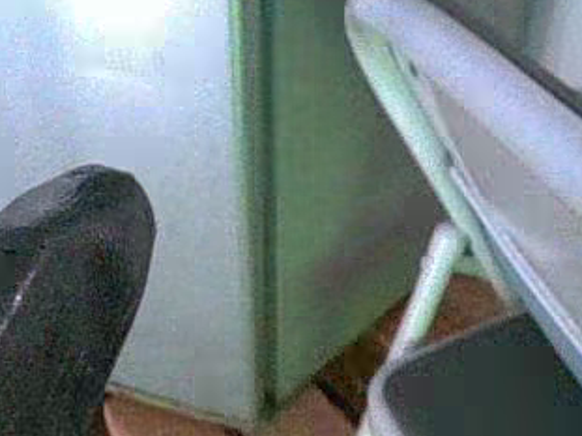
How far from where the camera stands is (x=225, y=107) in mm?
548

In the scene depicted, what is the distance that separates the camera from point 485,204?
0.480 metres

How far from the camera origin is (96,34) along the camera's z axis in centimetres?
55.4

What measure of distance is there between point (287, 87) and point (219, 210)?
116 mm

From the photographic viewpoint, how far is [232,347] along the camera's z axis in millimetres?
723

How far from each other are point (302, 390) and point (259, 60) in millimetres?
436

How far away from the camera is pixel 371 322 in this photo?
2.961 ft

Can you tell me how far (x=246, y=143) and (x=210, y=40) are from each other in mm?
86

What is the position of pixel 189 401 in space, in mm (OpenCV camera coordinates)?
(-107, 194, 820)

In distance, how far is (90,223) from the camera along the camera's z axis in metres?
0.084

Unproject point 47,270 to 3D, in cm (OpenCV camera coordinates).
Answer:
(-2.3, 0.5, 7.3)

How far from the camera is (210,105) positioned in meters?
0.551

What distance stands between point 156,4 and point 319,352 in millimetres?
448

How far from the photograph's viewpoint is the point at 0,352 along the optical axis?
6.5 centimetres

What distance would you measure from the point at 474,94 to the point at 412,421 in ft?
1.178

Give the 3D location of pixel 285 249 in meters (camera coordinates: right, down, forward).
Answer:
(-0.005, 0.027, 0.672)

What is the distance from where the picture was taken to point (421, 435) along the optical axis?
0.551 meters
